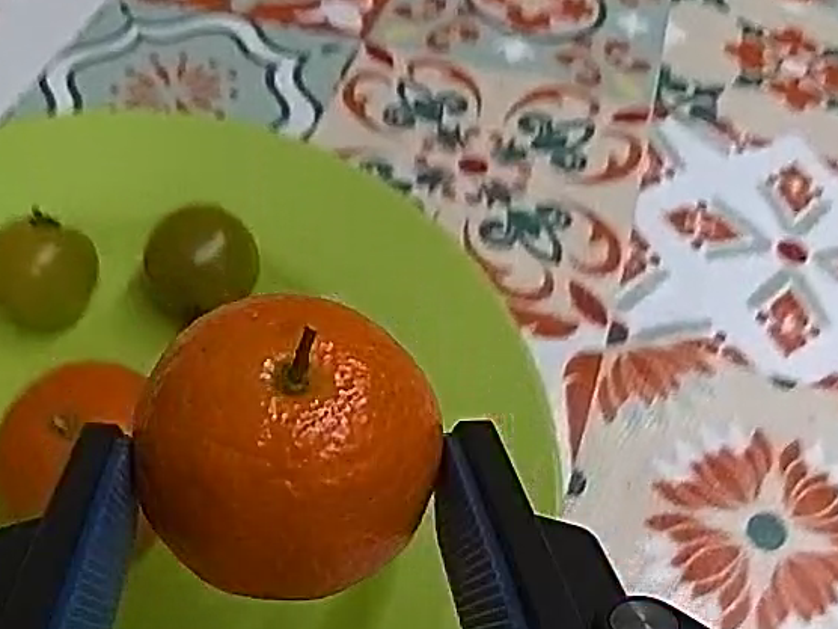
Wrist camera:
Q: How wide must the gripper open to fit around the stemmed orange? Reply in plain English.
A: The breadth of the stemmed orange is about 3.8cm.
